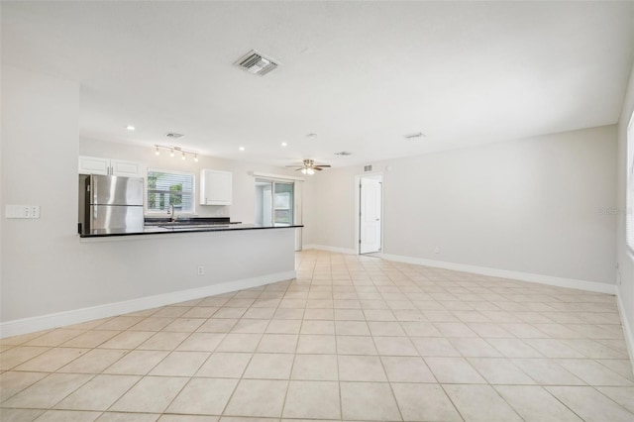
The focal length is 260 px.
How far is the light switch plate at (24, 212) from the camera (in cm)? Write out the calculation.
Endpoints: (5, 211), (39, 211)
True size ≈ 33.0 cm
Size in the image = 39 − 5 = 34 px
Depth = focal length × true size / size in the image = 260 × 33.0 / 34 = 252.4 cm
